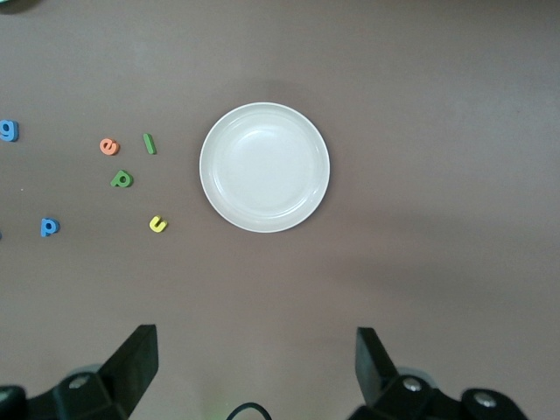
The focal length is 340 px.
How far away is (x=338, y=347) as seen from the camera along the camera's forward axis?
24.05 inches

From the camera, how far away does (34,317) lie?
0.63 meters

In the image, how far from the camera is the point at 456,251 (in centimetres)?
55.8

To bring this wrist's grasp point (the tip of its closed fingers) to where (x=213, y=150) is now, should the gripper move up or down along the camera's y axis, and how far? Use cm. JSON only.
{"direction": "up", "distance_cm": 15.3}

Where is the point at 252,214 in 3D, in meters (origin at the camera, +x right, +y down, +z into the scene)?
(-0.048, 0.006, 0.550)

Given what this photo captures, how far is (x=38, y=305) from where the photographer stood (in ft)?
2.04

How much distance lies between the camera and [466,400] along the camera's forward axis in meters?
0.10

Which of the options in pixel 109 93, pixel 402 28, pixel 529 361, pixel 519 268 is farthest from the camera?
pixel 529 361

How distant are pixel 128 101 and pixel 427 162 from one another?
475 millimetres

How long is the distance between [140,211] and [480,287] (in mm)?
589

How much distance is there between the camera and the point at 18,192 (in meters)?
0.57

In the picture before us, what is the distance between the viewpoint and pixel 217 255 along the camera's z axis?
580 millimetres

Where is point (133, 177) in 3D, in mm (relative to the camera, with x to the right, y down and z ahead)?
(-243, -56, 552)

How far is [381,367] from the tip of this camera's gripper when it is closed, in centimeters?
6.7

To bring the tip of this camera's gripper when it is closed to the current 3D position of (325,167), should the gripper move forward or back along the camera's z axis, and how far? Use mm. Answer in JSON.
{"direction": "forward", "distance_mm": 349}

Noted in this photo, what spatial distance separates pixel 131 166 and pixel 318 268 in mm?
350

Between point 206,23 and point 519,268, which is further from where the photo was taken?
point 519,268

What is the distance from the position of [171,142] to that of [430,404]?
517 millimetres

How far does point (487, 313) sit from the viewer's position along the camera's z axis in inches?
22.87

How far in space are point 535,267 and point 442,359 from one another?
224 mm

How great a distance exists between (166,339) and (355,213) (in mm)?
417

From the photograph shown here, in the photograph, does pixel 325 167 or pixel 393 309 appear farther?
pixel 393 309

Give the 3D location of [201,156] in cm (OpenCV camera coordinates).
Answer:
(-12.1, -8.3, 51.1)

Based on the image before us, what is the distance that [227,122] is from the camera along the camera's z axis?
507 mm

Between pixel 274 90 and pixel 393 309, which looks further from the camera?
pixel 393 309

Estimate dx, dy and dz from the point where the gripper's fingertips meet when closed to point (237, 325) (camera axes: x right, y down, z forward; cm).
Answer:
(-7.0, 14.6, 44.7)

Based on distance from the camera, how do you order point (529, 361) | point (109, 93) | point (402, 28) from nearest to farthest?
point (402, 28) → point (109, 93) → point (529, 361)
